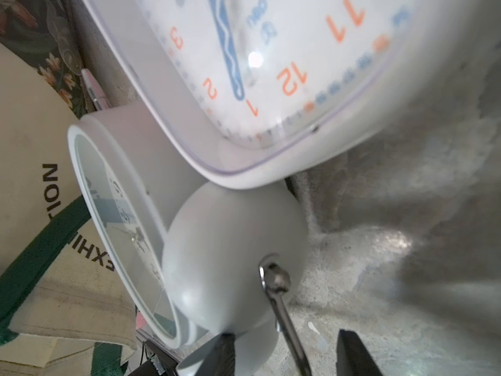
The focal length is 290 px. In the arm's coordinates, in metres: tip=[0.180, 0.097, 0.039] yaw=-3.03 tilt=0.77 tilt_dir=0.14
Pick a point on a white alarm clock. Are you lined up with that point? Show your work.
White alarm clock: pixel (281, 18)
Going straight down, the gripper lands at: (346, 285)
Error right in the image ≈ -0.010 m
Error up in the image ≈ 0.088 m
Image right, in the arm's axes = (cos(yaw), sin(yaw)) = (cos(-3.03), sin(-3.03)) = (-0.994, -0.111)
Image up, in the arm's axes = (-sin(yaw), cos(yaw)) = (0.111, -0.994)
Move = error right * image right + error up * image up = -0.010 * (-0.994, -0.111) + 0.088 * (0.111, -0.994) = (0.020, -0.086) m
New position = tip + move = (0.180, 0.097) + (0.020, -0.086) = (0.200, 0.011) m
Distance to move = sqrt(0.020^2 + (-0.086)^2) = 0.088 m
Lined up (within 0.02 m)? 0.088 >= 0.02, so no
